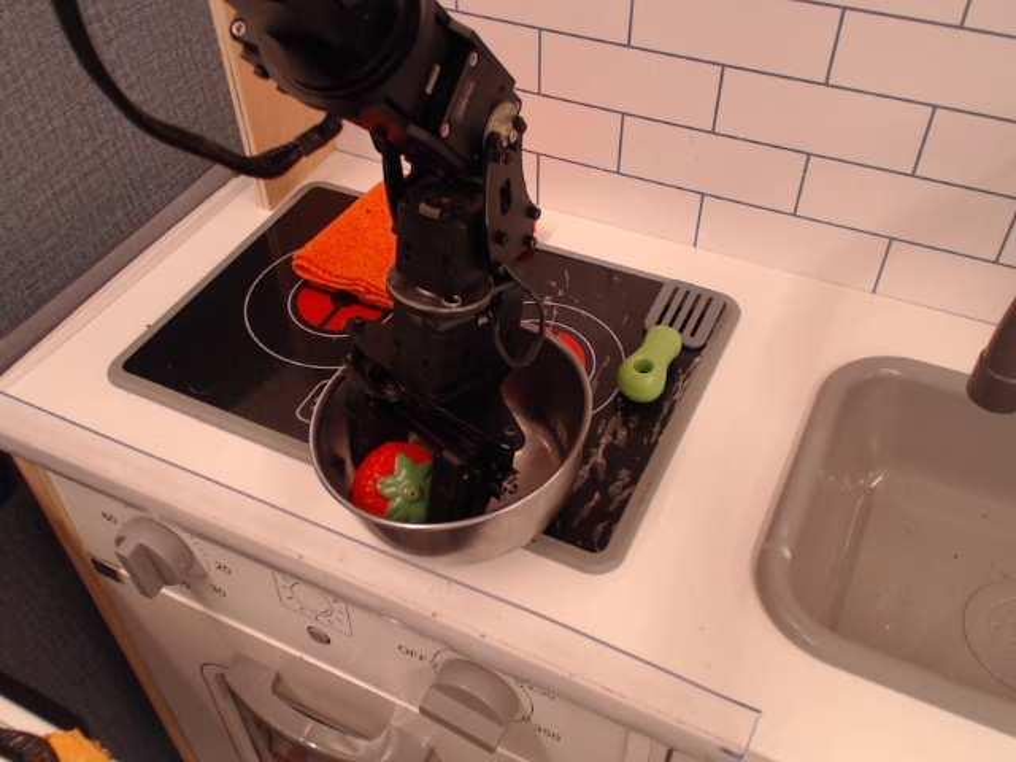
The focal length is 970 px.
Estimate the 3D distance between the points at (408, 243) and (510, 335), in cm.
6.4
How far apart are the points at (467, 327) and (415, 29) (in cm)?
14.4
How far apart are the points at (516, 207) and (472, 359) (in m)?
0.066
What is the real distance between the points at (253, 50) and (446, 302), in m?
0.114
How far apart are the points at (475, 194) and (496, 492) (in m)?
0.114
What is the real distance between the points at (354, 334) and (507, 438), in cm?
8.7
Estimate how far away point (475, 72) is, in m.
0.287
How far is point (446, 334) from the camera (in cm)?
35.9
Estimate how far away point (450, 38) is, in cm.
27.9
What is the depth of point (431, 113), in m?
0.284
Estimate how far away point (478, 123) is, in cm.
29.9
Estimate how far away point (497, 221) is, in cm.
33.4
